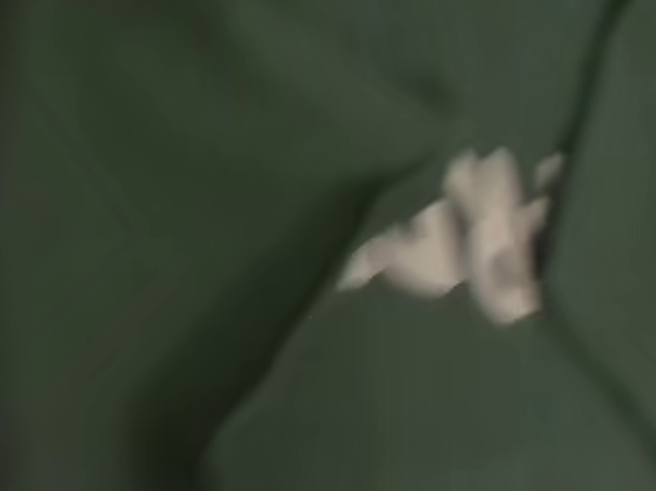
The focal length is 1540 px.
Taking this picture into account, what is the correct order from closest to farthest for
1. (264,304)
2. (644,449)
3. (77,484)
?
(77,484)
(264,304)
(644,449)

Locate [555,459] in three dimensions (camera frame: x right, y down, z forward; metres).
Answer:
(0.064, 0.060, 0.434)

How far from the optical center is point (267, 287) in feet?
1.113

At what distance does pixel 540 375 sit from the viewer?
437mm

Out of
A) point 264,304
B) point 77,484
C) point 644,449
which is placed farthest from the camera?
point 644,449

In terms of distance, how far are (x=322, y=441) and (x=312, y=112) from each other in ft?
0.251

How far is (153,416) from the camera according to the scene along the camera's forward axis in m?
0.305

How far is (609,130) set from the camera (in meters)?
0.501

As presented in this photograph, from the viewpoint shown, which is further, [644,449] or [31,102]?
[644,449]

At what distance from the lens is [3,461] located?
0.897 feet

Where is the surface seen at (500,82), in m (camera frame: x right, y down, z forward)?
(0.051, -0.049, 0.456)

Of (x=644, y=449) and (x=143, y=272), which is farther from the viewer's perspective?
(x=644, y=449)

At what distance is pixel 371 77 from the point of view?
0.379 m

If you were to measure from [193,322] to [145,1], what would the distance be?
0.231 ft

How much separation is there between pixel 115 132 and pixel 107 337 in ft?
0.143

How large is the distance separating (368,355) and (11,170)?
0.114 metres

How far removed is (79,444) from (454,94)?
185mm

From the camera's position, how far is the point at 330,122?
0.359m

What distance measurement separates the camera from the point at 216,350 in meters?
0.324

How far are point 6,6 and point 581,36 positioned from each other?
255 mm

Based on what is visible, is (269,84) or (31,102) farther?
(269,84)

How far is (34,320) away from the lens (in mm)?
286

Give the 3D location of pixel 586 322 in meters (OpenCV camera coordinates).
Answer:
(0.078, 0.023, 0.465)
